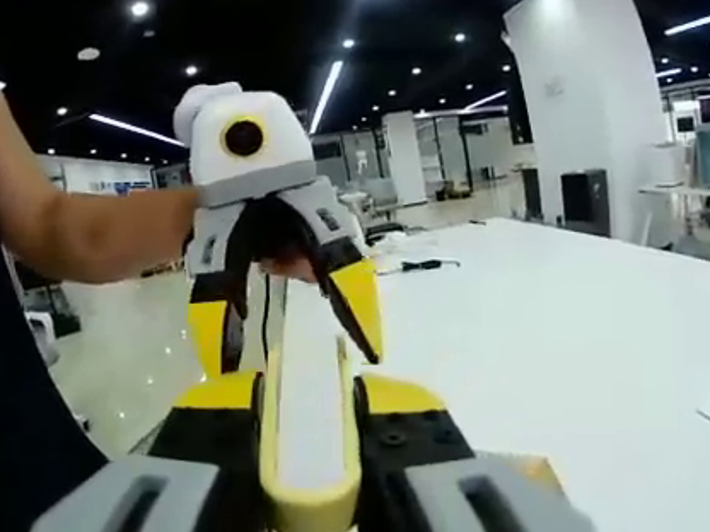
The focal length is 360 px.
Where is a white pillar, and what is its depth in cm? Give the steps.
Location: (401, 145)
Edge pixels: (396, 112), (411, 203)
Span in pixels = √((411 − 396)² + (203 − 112)²) = 92 px
Physical span ≈ 140.6 cm
Depth = focal length × physical span ÷ span in pixels = 360 × 140.6 ÷ 92 = 550.2 cm
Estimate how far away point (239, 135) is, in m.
0.204
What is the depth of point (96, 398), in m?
1.939
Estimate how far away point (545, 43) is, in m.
2.433
